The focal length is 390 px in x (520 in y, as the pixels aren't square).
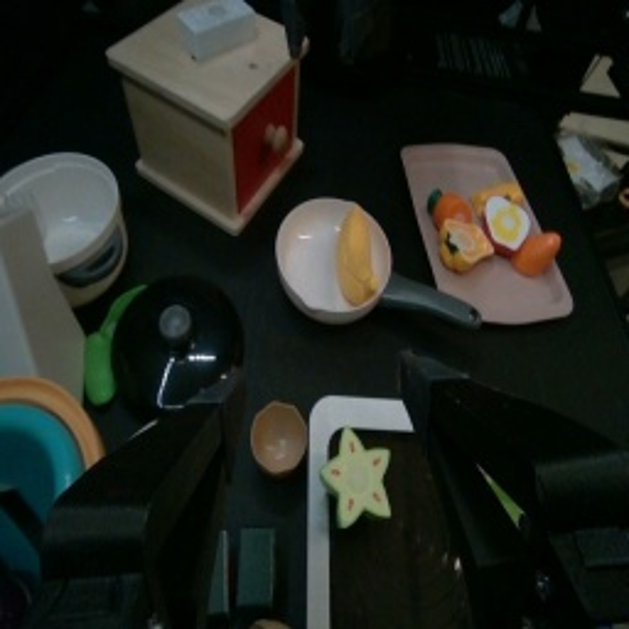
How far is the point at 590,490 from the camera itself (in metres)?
0.072

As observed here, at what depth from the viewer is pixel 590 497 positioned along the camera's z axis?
7.2 cm

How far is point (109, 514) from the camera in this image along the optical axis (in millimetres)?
70

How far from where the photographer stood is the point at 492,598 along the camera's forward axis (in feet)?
0.322

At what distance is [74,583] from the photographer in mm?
69

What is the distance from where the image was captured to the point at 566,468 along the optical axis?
2.88 inches

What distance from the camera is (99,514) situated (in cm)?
7.0

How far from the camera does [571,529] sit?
2.82 inches

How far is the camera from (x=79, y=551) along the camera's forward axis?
0.069 meters
